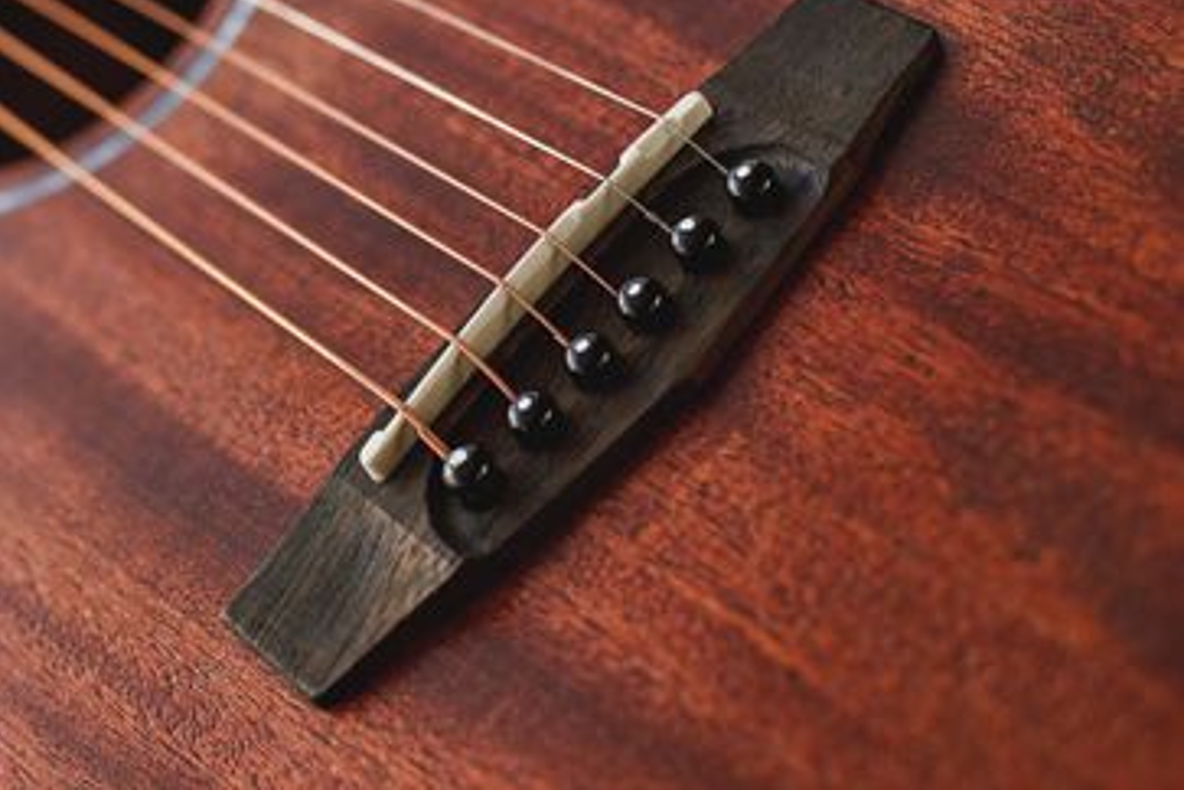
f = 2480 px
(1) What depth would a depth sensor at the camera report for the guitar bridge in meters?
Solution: 0.426m.
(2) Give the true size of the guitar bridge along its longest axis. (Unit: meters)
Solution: 0.155m.
